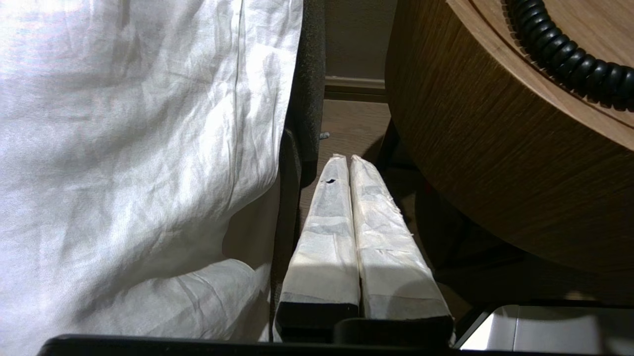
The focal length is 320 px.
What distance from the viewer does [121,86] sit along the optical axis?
14.1 centimetres

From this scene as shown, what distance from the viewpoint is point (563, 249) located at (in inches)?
10.42

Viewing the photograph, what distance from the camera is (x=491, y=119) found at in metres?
0.21

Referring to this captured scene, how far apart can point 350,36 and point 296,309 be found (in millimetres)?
826

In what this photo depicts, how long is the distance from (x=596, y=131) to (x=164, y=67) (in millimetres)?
220

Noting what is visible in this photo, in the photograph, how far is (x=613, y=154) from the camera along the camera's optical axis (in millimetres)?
162

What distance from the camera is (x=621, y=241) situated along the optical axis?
21.7 cm

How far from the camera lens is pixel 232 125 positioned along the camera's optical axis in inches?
7.50

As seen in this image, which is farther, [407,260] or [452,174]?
[452,174]

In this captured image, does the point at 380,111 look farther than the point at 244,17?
Yes

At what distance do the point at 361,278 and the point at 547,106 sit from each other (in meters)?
0.15

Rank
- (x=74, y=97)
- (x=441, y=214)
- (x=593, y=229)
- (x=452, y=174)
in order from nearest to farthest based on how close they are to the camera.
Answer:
(x=74, y=97), (x=593, y=229), (x=452, y=174), (x=441, y=214)

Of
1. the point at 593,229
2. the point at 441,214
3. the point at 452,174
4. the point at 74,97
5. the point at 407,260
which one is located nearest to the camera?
the point at 407,260

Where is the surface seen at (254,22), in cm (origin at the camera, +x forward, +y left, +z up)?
(20.7, 4.0, 10.3)

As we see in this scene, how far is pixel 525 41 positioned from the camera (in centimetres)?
17.8

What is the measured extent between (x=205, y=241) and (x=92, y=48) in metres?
0.12

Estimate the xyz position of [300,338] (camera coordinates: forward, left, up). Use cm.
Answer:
(7.0, 0.3, -3.5)

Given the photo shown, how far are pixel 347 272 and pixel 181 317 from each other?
12.3cm

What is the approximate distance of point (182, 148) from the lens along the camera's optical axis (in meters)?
0.17

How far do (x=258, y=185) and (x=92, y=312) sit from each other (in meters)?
0.11

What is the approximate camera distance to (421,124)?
0.966 feet

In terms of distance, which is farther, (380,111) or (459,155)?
(380,111)

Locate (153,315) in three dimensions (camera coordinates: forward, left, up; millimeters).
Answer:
(150, 77, -63)
